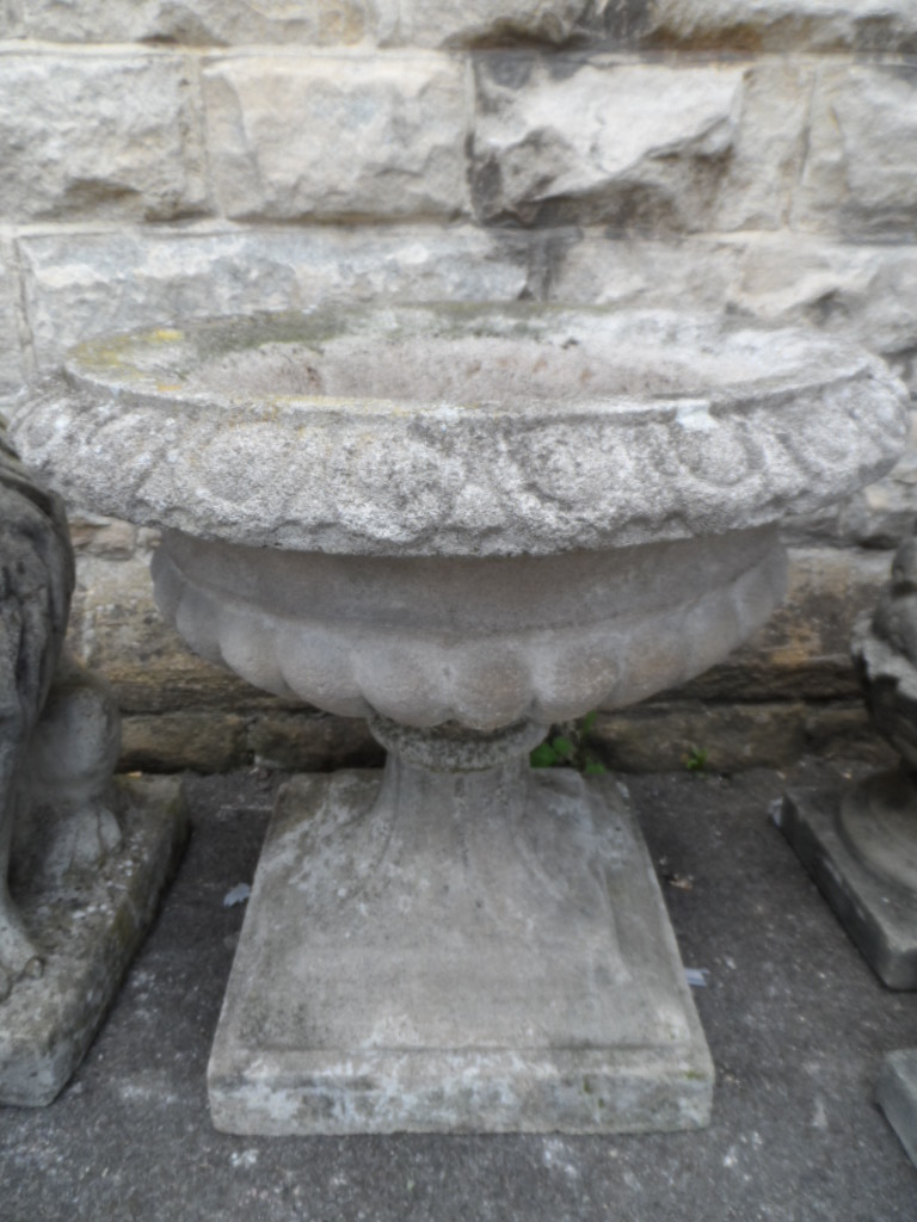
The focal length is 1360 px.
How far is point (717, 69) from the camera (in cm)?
132.4
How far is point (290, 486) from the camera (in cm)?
83.0
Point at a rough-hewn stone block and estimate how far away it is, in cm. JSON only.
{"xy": [247, 275], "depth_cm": 137.8}
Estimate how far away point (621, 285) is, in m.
1.402
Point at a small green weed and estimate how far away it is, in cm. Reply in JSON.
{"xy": [568, 750], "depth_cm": 149.8}
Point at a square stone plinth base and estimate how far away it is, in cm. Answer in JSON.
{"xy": [459, 975], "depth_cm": 112.2}
